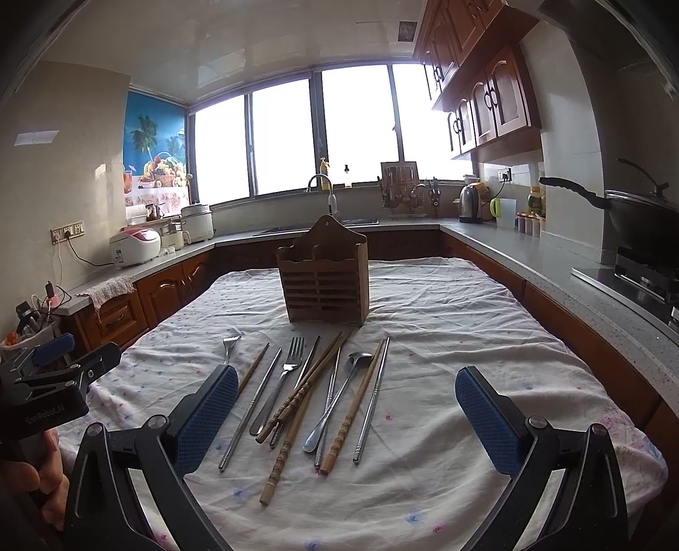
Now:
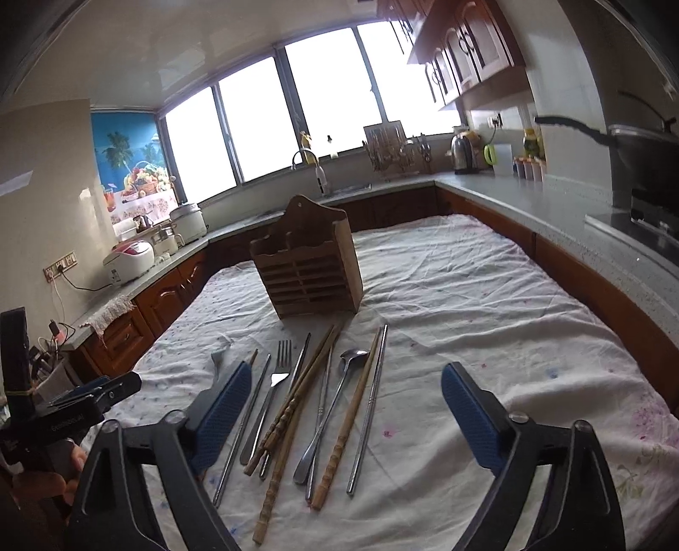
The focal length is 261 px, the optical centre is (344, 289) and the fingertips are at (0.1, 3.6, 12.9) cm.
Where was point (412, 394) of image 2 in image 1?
[409, 390]
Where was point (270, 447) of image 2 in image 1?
[283, 420]
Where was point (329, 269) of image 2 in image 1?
[346, 283]
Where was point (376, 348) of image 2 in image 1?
[380, 353]
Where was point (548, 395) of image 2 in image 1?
[523, 400]
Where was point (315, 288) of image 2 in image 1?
[330, 298]
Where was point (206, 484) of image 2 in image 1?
[212, 450]
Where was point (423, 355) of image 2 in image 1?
[419, 363]
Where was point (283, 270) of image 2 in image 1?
[303, 278]
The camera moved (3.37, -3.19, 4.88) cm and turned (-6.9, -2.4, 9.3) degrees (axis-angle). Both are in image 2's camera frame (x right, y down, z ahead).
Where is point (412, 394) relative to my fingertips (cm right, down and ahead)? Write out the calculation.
Match in image 1: (409, 390)
Lens distortion: small
Without the rotation = (409, 390) rotated by (6.9, 2.4, -9.3) degrees = (431, 344)
Parallax in y = 344 - 394 = -50 px
Pixels from centre = 344 - 289 = 55 px
Depth = (focal length · move down - pixels from centre · move ahead) / parallax = (261 · (-3.19) - 55 · 4.88) / (-50) = (-832.59 - 268.4) / (-50) = -1100.99 / (-50) = 22.0 cm
Right of the camera ≈ 6.2 cm
Down from the camera ≈ 9.6 cm
Offset = (right, down, depth) - fingertips = (6.2, 9.6, 22.0) - (0.1, 3.6, 12.9) = (6.1, 6.0, 9.1) cm
Between the fingers? no
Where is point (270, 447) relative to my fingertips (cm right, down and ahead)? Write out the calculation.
Match in image 1: (283, 420)
Lens distortion: too large to triangulate
Depth ≈ 18.6 cm
Right of the camera ≈ -6.3 cm
Down from the camera ≈ 13.5 cm
Offset = (right, down, depth) - fingertips = (-6.3, 13.5, 18.6) - (0.1, 3.6, 12.9) = (-6.4, 9.9, 5.7) cm
Between the fingers? no
